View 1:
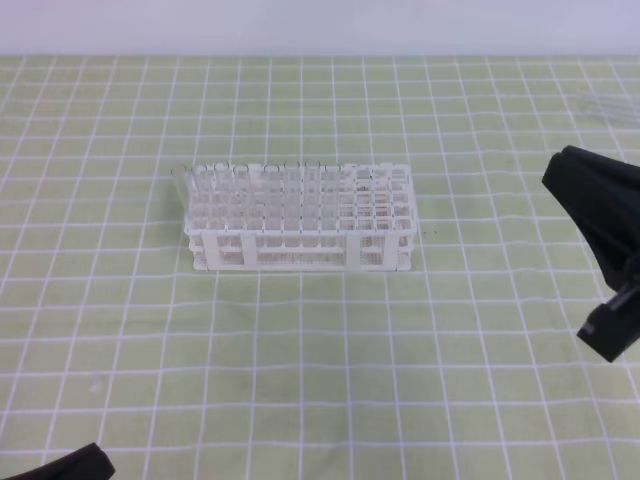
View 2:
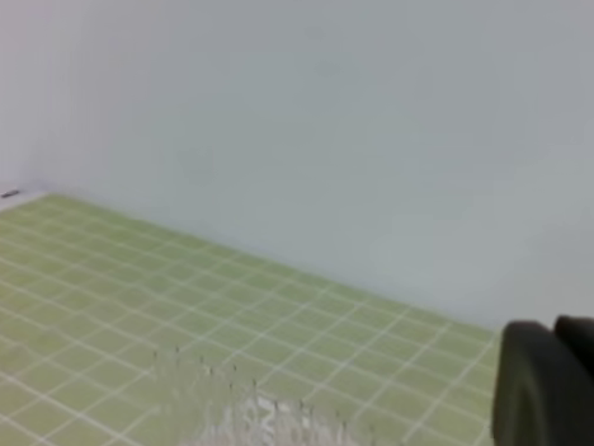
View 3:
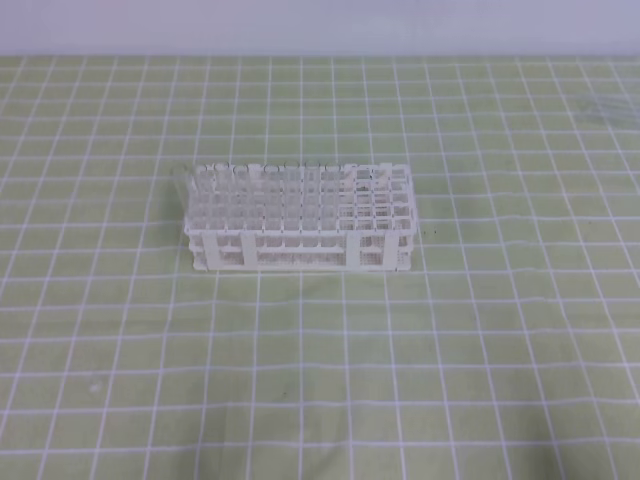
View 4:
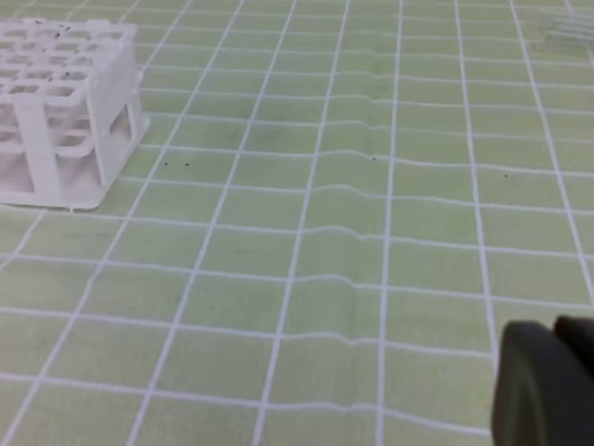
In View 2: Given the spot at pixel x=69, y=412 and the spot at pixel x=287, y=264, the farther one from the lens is the spot at pixel x=287, y=264.
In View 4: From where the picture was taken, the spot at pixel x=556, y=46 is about 601mm away.
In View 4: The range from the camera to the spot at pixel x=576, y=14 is 654mm.
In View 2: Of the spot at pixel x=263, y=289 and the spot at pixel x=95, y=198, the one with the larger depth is the spot at pixel x=95, y=198.
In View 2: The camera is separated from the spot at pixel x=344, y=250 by 903mm.
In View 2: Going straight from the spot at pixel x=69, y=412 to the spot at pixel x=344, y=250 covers 374mm.
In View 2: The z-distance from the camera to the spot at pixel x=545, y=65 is 689mm.
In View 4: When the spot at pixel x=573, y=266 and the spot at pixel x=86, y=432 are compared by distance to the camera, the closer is the spot at pixel x=86, y=432.
